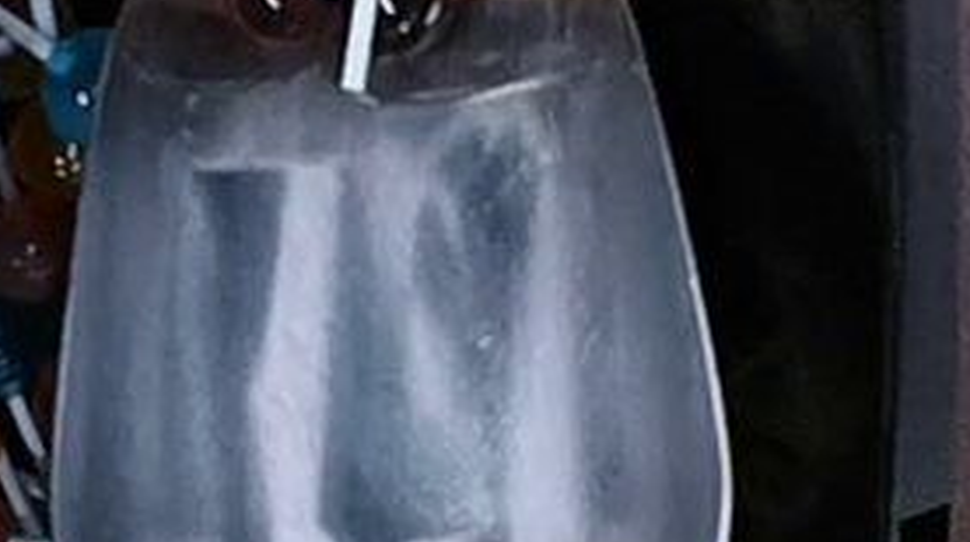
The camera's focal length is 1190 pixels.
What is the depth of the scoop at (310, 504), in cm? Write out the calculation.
Physical size ≈ 5.8 cm
Endpoints: (58, 520), (729, 480)
Apparent size = √((729 - 58)² + (520 - 480)²) = 672 px
Distance = focal length × physical size / apparent size = 1190 × 5.8 / 672 = 10.3 cm
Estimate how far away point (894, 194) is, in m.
0.110
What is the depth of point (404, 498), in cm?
10.9
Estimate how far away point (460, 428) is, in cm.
11.2
